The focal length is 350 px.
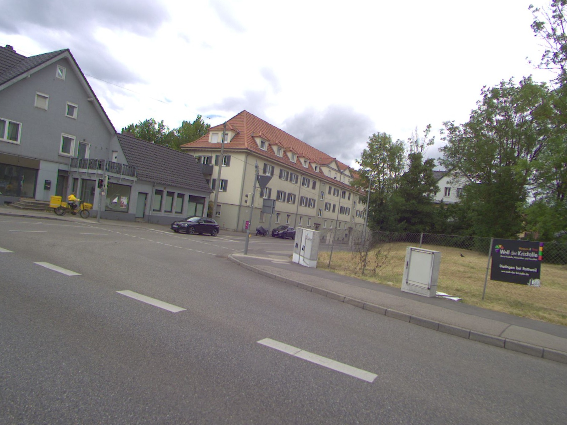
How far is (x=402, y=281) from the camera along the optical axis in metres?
10.8

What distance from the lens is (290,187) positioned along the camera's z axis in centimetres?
5022

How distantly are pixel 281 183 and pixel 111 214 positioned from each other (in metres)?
24.9

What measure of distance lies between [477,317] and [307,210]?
48.7 meters

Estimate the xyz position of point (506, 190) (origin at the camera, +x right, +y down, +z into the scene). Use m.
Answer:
(18.84, -1.80, 29.34)

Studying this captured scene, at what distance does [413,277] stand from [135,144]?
29413 mm

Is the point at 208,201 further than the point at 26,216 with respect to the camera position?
Yes

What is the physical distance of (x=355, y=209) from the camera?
73.9 metres

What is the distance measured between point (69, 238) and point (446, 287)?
44.3 ft

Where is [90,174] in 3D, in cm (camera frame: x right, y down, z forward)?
(-1479, -279, 2711)

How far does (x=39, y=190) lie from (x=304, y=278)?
26050 millimetres

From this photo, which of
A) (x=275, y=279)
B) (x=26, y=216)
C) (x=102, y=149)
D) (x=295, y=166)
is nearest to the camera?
(x=275, y=279)

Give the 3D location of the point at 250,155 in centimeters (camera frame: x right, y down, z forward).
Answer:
(-386, -648, 4160)

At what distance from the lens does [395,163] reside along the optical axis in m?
34.8

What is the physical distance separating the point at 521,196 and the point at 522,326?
26960 millimetres

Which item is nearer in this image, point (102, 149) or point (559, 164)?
point (559, 164)

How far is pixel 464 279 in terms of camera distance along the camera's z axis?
465 inches

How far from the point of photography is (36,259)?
803 cm

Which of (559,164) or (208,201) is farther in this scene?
(208,201)

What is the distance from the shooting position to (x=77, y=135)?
2891cm

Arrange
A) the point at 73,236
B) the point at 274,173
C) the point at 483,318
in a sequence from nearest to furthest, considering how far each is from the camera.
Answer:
the point at 483,318 < the point at 73,236 < the point at 274,173

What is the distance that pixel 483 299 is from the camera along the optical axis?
8605mm

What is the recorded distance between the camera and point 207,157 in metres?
43.9
